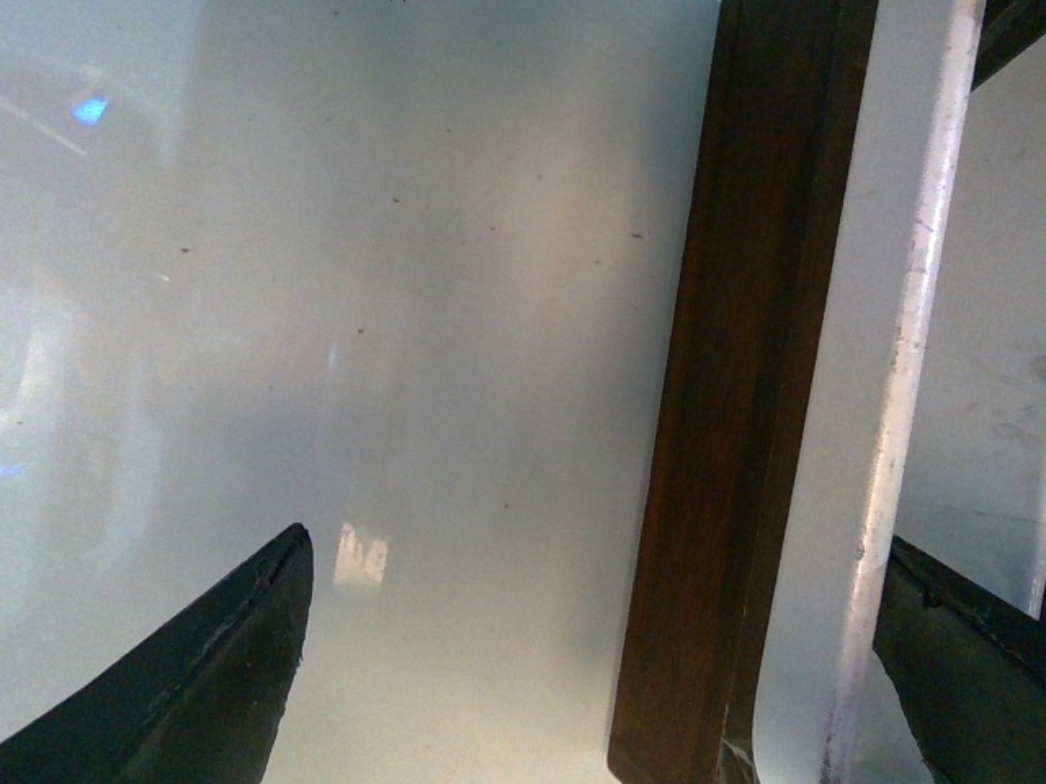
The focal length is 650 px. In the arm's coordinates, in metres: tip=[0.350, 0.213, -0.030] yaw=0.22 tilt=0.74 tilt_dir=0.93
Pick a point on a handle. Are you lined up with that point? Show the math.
Handle: at (867, 410)
Spot straight below the gripper: (310, 440)
Offset right in the picture ≈ 0.023 m
Offset up in the picture ≈ 0.024 m
Picture right, in the arm's axes = (cos(yaw), sin(yaw)) = (cos(0.22), sin(0.22)) = (0.976, 0.218)
Picture up, in the arm's axes = (-sin(yaw), cos(yaw)) = (-0.218, 0.976)
Move = offset right × picture right + offset up × picture up = 0.023 × (0.976, 0.218) + 0.024 × (-0.218, 0.976) = (0.017, 0.028) m
Goal = tip + move = (0.350, 0.213) + (0.017, 0.028) = (0.367, 0.241) m
Length of the move = √(0.017² + 0.028²) = 0.033 m
Lined up (within 0.02 m)? 0.033 ≥ 0.02, so no
